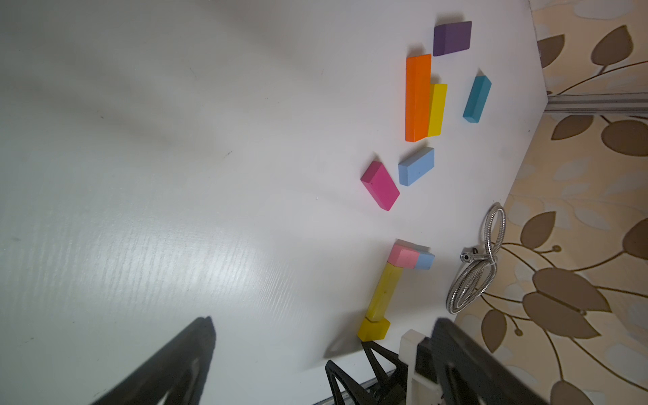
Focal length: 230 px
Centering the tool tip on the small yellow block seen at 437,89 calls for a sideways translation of 14.2 cm right.
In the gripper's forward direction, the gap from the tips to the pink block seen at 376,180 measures 18.5 cm.
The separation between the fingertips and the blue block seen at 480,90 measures 40.5 cm.
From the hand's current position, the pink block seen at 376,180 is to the right.
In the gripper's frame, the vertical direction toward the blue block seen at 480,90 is up.
